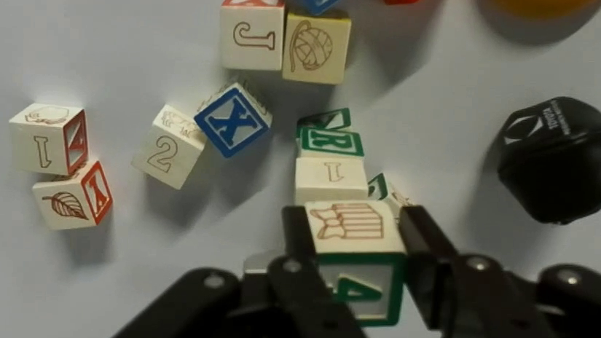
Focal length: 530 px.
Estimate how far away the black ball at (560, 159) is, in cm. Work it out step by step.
Physical size ≈ 6.1 cm
Edges: (540, 102), (581, 217)
Apparent size = √((581 - 540)² + (217 - 102)²) = 122 px
Distance = focal length × physical size / apparent size = 530 × 6.1 / 122 = 26.5 cm
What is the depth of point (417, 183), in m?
0.314
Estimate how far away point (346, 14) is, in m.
0.261
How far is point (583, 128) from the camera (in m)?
0.247
